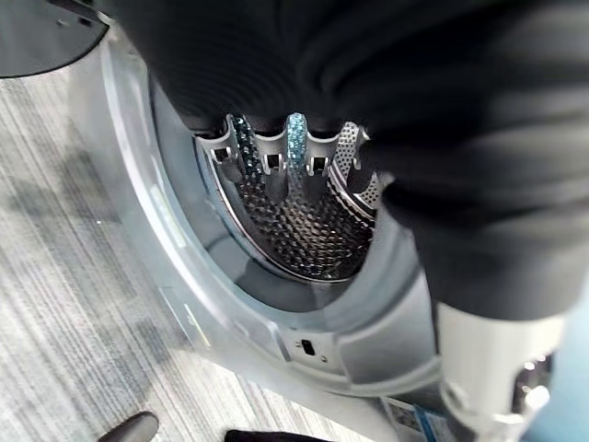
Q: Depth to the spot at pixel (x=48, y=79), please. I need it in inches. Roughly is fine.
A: About 17 inches.
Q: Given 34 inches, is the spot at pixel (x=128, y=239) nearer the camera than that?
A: yes
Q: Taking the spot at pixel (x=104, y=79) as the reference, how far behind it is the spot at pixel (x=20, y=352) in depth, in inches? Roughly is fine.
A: That's about 3 inches.
